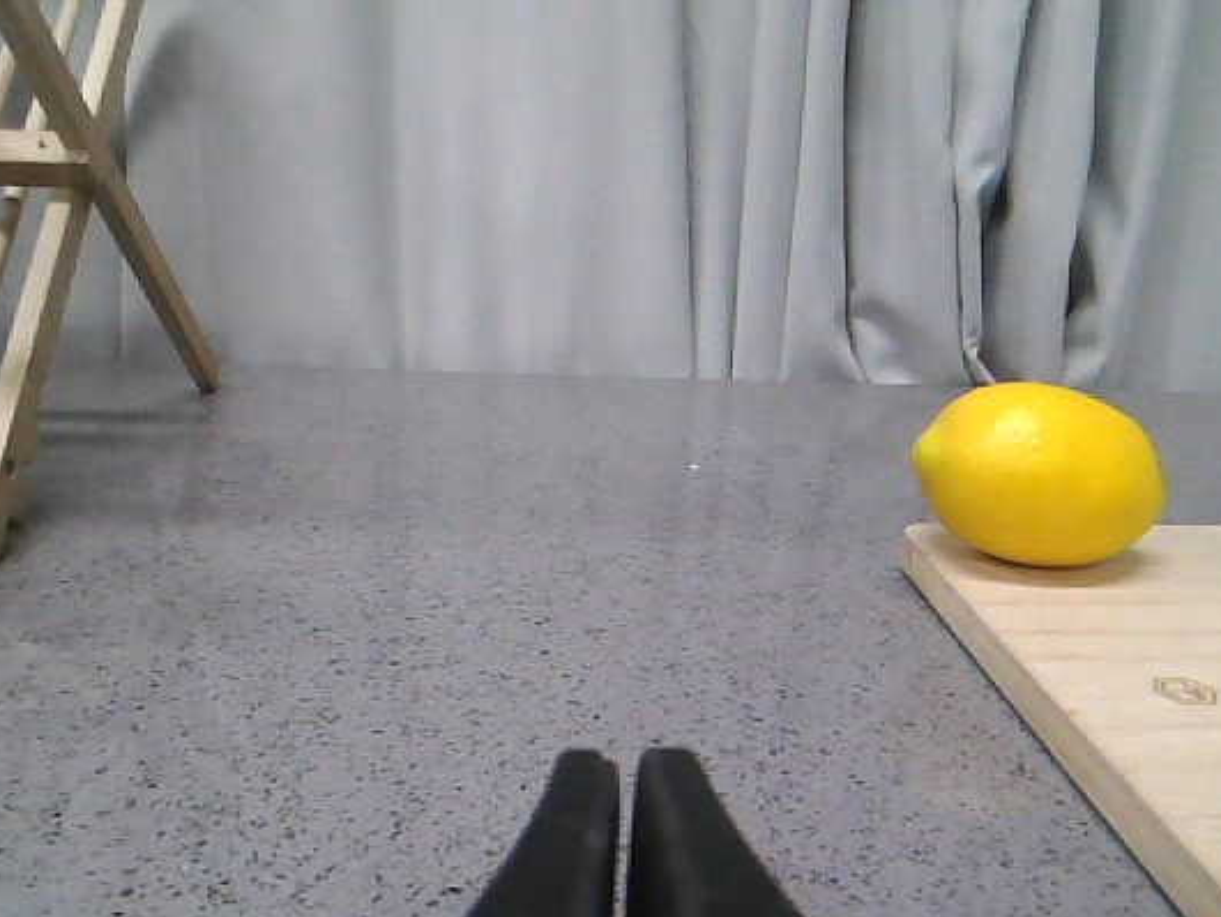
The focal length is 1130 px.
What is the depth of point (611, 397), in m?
0.718
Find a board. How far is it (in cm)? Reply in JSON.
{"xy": [1176, 667], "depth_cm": 34.6}
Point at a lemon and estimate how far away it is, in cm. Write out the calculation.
Location: (1033, 471)
Edges: (918, 474), (1162, 474)
Span in pixels = 1162 − 918 = 244 px
Real span ≈ 8.1 cm
Depth = focal length × real span / span in pixels = 1130 × 8.1 / 244 = 37.5 cm
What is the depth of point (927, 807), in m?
0.302
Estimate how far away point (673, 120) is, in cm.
72.6
